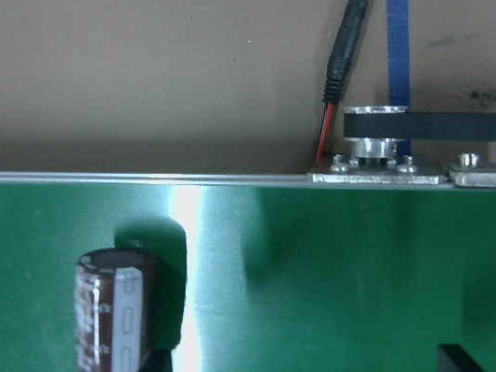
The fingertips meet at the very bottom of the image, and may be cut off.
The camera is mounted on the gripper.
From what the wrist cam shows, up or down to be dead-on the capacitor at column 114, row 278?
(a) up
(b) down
a
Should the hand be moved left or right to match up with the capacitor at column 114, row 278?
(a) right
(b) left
b
